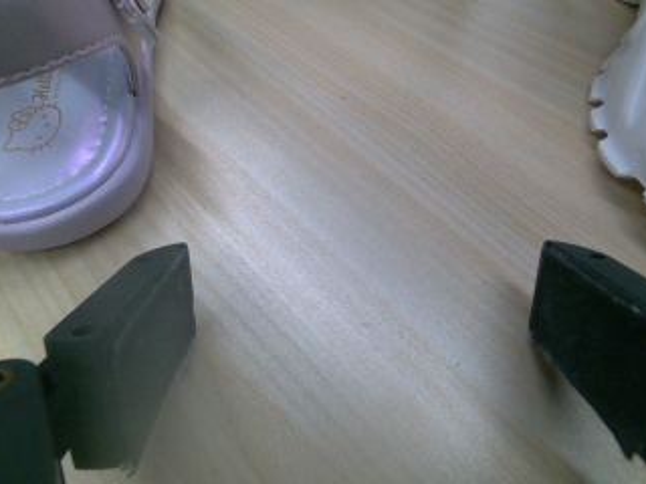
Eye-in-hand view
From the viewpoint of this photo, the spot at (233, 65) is 14.7 centimetres away.
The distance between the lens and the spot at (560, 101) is 13.7 centimetres.
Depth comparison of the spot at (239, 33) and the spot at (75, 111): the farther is the spot at (239, 33).
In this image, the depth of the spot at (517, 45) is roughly 15.0 centimetres.
